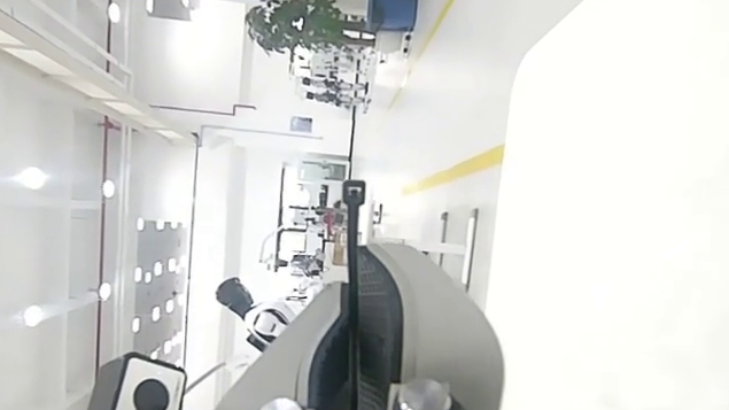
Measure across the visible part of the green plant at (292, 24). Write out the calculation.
Real size ≈ 105.2 cm
Opposite edges: (248, 30), (345, 18)
Apparent size = sqrt((345 - 248)^2 + (30 - 18)^2) = 98 px
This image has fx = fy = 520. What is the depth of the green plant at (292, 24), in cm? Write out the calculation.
Depth = focal length * real size / apparent size = 520 * 105.2 / 98 = 558.2 cm
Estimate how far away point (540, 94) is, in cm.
56.2
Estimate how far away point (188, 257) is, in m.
7.228
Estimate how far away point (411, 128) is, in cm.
467.3
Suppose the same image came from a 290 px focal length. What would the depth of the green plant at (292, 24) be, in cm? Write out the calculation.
Depth = focal length * real size / apparent size = 290 * 105.2 / 98 = 311.3 cm
